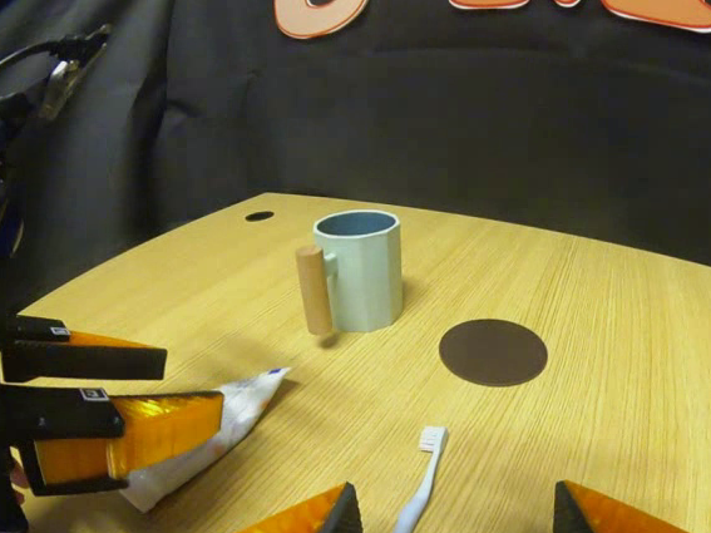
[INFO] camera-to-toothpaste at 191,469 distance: 21.0 cm
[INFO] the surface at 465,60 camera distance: 51.0 cm
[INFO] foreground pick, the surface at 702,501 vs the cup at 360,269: the surface at 702,501
